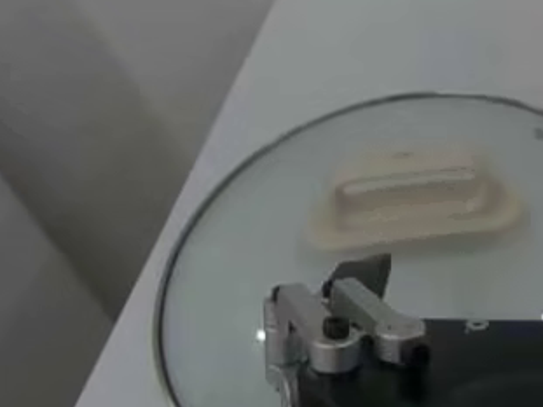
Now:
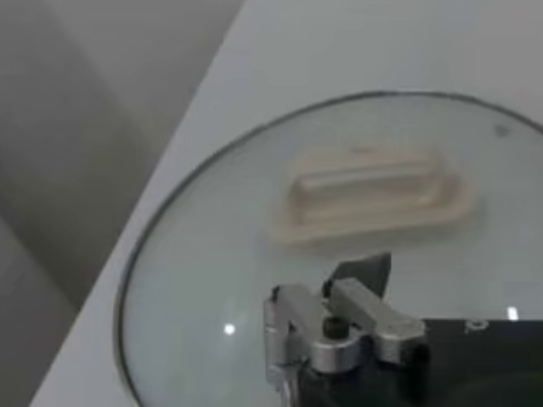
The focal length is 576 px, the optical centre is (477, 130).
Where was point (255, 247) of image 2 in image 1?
[295, 252]
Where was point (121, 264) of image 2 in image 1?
[159, 268]
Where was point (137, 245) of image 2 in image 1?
[175, 249]
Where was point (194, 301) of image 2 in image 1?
[234, 307]
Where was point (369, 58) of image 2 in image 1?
[403, 60]
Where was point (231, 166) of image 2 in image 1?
[268, 169]
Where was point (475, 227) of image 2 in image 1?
[520, 235]
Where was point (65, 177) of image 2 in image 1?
[96, 177]
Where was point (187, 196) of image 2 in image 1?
[224, 199]
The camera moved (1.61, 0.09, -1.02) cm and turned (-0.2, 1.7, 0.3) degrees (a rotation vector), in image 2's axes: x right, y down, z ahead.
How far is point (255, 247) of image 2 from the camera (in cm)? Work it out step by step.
In image 1: (295, 252)
Lens distortion: small
Corrected for the turn = (295, 252) rotated by (0.2, -1.7, -0.3) degrees = (277, 252)
Disparity in x = 277 - 255 = 22 px
Pixels from centre = 277 - 477 = -200 px
Depth = (focal length * move right - pixels from centre * move ahead) / disparity = (576 * 1.61 - (-200) * (-1.02)) / 22 = (927.36 - 204) / 22 = 723.36 / 22 = 32.9 cm
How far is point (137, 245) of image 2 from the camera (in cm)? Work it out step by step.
In image 1: (175, 249)
Lens distortion: small
Corrected for the turn = (175, 249) rotated by (0.2, -1.7, -0.3) degrees = (154, 250)
Disparity in x = 154 - 137 = 17 px
Pixels from centre = 154 - 477 = -323 px
Depth = (focal length * move right - pixels from centre * move ahead) / disparity = (576 * 1.61 - (-323) * (-1.02)) / 17 = (927.36 - 329.46) / 17 = 597.9 / 17 = 35.2 cm
